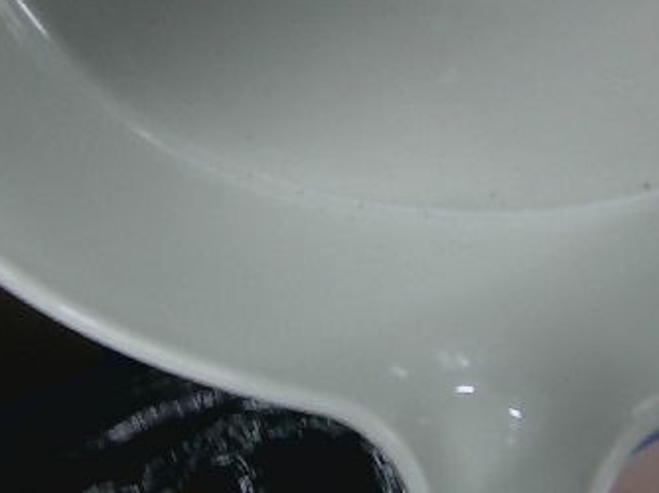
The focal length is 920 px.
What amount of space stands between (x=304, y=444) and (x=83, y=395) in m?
0.117

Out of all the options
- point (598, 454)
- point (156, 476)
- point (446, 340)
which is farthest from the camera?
point (156, 476)

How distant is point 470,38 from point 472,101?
13mm

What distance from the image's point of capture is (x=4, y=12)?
0.601 feet

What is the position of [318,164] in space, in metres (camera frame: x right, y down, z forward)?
(-0.002, -0.017, 0.195)

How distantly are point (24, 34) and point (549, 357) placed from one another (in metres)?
0.117

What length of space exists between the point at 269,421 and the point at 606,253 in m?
0.337

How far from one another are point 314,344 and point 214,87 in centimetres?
6.0

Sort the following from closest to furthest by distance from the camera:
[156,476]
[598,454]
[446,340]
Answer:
[598,454], [446,340], [156,476]

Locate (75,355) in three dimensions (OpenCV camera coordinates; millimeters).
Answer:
(-132, 58, 498)

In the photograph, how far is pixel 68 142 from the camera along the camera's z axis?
0.585ft

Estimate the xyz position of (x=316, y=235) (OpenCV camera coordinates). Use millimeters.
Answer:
(-2, -2, 187)

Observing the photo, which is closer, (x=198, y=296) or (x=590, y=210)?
(x=198, y=296)

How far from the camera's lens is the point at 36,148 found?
17.2 centimetres

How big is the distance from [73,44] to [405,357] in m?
0.090

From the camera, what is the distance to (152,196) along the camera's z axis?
181 millimetres

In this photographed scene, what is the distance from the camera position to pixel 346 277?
181mm

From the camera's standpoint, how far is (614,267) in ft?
0.585

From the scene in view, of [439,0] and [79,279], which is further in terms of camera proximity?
[439,0]

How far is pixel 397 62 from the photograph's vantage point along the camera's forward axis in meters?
0.189

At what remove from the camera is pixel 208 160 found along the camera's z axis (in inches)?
7.63

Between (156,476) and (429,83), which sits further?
(156,476)

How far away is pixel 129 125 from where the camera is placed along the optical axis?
19.2 centimetres
